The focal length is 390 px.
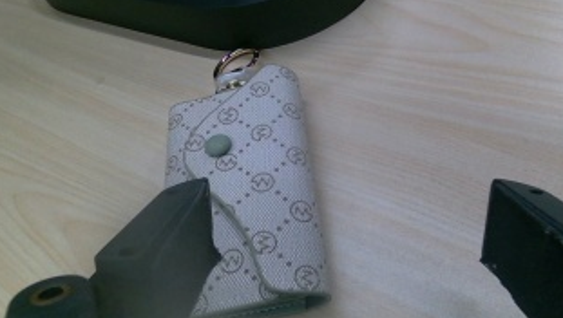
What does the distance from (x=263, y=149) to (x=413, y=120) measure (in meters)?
0.07

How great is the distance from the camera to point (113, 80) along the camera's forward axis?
0.821 ft

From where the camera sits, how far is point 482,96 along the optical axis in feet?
0.56

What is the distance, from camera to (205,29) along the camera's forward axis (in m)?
0.23

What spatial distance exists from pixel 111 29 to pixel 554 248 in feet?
0.96

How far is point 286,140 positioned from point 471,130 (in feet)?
0.26

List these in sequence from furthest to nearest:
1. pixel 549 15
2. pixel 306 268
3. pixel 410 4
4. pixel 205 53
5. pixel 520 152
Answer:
pixel 205 53 > pixel 410 4 > pixel 549 15 > pixel 520 152 > pixel 306 268

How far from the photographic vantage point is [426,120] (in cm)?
17.3

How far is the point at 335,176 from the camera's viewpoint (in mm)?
170

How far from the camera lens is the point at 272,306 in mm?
136

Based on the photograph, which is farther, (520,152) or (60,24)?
(60,24)

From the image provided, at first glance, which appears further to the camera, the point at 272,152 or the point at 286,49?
the point at 286,49

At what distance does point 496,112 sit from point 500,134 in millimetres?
12

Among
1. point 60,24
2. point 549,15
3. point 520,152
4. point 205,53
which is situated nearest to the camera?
point 520,152

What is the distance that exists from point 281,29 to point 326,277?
0.14 metres

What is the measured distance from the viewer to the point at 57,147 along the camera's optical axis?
229 mm

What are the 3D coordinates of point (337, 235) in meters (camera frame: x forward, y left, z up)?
(0.154, -0.023, -0.031)

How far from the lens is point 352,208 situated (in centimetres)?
15.9

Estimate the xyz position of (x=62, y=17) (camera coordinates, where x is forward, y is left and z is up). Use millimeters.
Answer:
(312, 162, 106)

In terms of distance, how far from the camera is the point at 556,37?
7.03 inches

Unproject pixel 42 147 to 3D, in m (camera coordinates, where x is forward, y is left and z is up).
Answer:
(0.232, 0.133, 0.006)

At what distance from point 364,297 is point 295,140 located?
0.215ft

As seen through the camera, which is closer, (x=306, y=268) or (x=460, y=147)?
(x=306, y=268)
